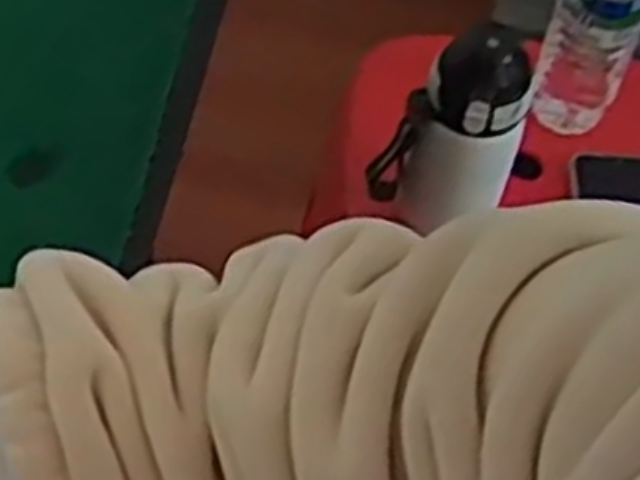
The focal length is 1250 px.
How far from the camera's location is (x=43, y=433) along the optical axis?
1.304 feet

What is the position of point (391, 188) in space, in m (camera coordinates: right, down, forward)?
(0.052, -0.037, 0.918)

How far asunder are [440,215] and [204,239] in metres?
0.656

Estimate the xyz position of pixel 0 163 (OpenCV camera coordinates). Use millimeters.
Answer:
(-145, -35, 558)

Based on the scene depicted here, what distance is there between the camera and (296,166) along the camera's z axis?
59.86 inches

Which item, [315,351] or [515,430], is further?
[315,351]

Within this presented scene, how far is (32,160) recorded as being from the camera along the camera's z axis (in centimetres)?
55.7

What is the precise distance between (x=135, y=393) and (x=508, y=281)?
12.5cm

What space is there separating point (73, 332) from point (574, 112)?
649mm

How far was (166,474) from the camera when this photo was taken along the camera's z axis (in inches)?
15.82

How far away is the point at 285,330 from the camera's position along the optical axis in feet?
1.260

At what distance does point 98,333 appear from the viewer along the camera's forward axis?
0.405 m

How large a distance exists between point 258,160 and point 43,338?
3.629ft

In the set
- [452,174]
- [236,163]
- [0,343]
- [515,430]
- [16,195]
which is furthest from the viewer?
[236,163]

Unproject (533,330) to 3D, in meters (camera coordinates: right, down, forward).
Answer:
(0.056, 0.024, 0.329)

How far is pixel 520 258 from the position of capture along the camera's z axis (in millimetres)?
364

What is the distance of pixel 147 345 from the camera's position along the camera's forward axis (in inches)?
16.09

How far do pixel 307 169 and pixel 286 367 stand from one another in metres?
1.156

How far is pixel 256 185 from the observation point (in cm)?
153.1

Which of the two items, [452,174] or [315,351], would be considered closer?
[315,351]

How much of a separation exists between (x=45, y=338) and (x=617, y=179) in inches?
25.34

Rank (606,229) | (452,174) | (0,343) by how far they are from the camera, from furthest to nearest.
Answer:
(452,174), (0,343), (606,229)

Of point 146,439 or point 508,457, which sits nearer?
point 508,457
